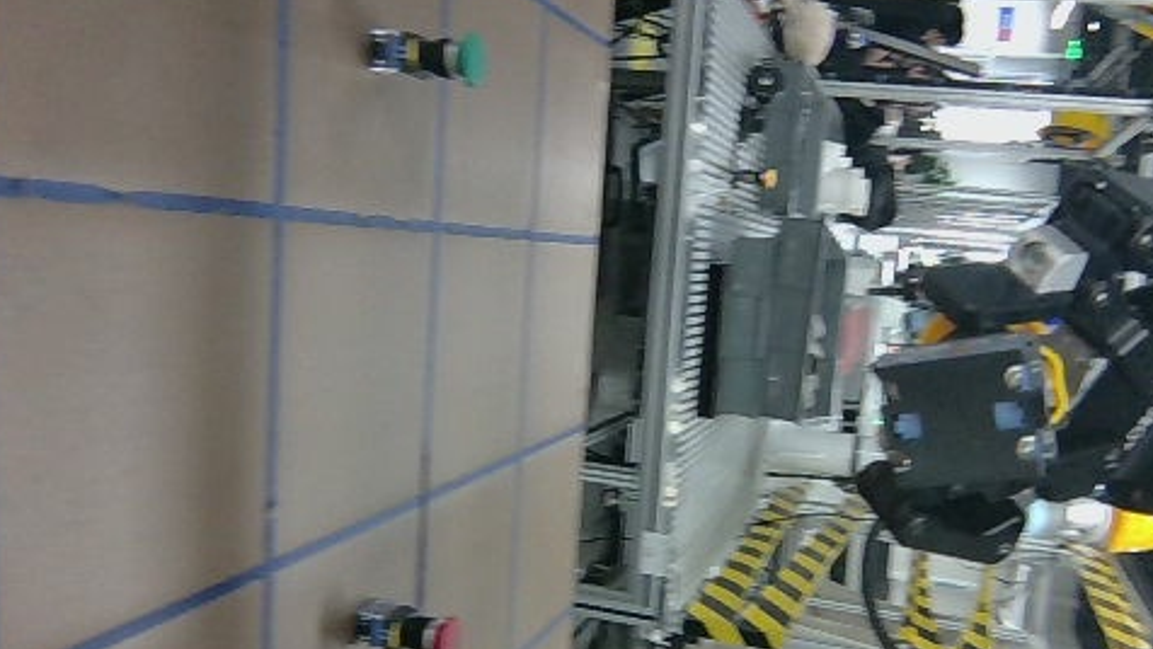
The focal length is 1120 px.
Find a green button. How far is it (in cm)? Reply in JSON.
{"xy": [427, 52], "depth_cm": 83.1}
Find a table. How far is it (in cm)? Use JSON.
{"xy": [95, 417], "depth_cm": 59.2}
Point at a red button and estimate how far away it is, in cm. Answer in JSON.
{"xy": [403, 635], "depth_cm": 89.2}
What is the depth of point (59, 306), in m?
0.56
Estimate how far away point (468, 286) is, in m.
1.04
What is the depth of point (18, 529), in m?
0.55
